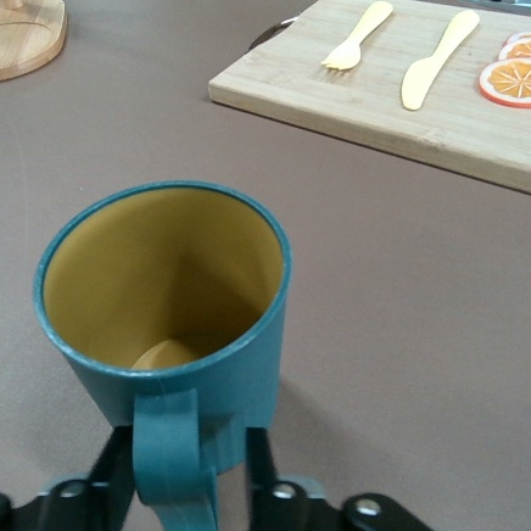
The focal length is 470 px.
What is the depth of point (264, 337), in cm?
13.5
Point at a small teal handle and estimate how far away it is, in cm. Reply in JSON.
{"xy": [174, 482], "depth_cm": 12.6}
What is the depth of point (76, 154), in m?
0.371
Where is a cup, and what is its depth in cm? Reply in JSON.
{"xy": [161, 286], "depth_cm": 20.7}
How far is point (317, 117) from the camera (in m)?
0.355
